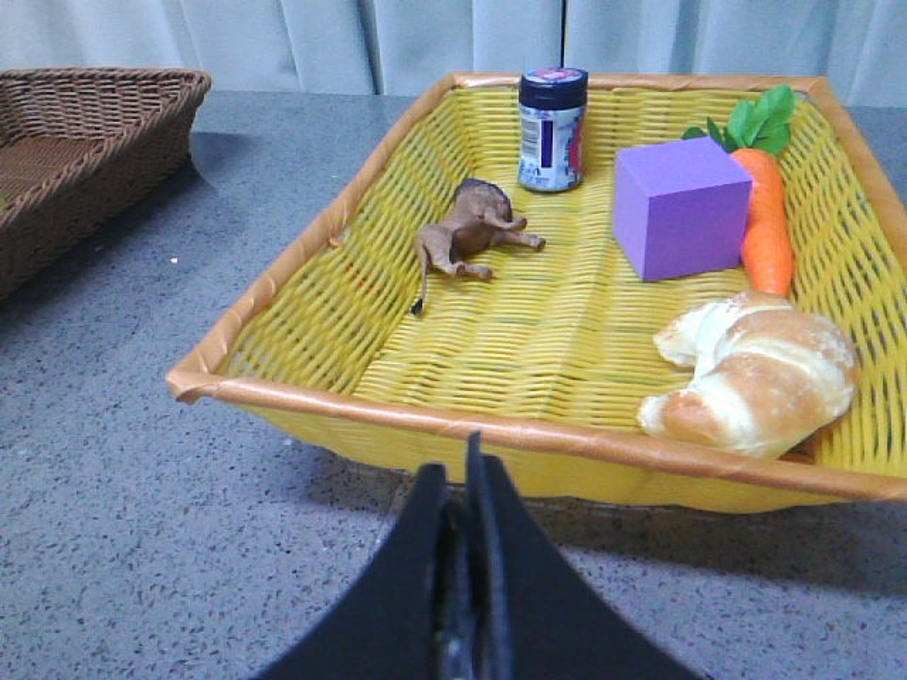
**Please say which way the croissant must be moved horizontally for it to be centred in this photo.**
left

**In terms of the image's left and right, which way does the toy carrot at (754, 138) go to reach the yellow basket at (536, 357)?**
left

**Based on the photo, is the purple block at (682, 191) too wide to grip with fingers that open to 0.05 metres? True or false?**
True

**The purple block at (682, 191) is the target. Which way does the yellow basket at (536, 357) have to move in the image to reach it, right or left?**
right

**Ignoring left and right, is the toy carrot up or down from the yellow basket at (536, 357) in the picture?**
up

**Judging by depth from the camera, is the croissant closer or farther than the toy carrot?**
closer

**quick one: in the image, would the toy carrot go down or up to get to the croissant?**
down

